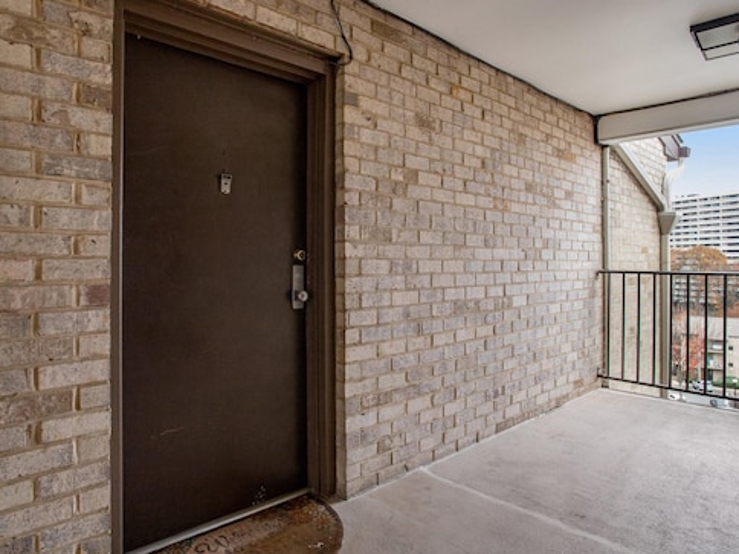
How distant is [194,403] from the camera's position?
1.93m

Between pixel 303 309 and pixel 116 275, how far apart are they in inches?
37.2

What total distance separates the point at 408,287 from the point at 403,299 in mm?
77

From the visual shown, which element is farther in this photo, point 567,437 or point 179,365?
point 567,437

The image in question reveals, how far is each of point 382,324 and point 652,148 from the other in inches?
195

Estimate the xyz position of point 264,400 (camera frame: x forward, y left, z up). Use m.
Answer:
(2.18, 0.51, -0.60)

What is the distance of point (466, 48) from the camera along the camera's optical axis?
2.97 m

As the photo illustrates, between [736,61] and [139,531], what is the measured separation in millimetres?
4483

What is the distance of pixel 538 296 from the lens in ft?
12.0

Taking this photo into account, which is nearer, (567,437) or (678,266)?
(567,437)

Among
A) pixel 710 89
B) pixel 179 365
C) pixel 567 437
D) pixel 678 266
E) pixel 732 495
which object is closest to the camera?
pixel 179 365

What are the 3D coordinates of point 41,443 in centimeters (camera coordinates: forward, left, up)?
(138, 102, -52)

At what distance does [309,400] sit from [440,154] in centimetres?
162

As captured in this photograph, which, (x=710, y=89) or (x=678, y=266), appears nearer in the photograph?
(x=710, y=89)

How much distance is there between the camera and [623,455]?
286cm

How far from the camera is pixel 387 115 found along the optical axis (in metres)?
2.47

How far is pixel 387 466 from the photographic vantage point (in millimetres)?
2446

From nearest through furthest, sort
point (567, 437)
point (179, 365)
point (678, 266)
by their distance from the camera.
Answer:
point (179, 365) → point (567, 437) → point (678, 266)

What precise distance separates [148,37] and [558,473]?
2917mm

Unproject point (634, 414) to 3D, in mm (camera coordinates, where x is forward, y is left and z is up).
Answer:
(3677, -2092, -1091)

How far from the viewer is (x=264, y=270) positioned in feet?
7.15

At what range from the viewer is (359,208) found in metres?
2.31

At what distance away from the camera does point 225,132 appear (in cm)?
203
